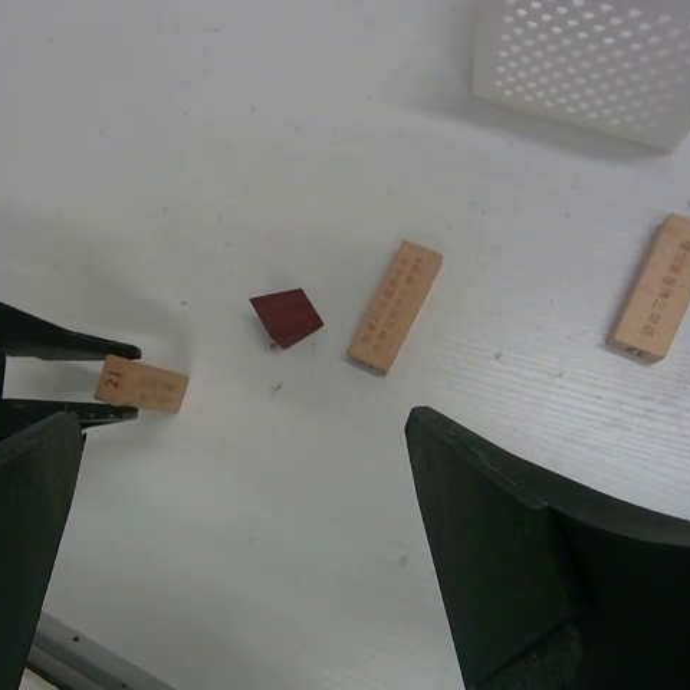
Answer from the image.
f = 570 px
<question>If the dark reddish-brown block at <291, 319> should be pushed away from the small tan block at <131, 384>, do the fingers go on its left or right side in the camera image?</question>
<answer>left</answer>
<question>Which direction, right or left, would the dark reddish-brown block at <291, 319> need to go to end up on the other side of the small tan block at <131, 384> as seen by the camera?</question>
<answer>left</answer>
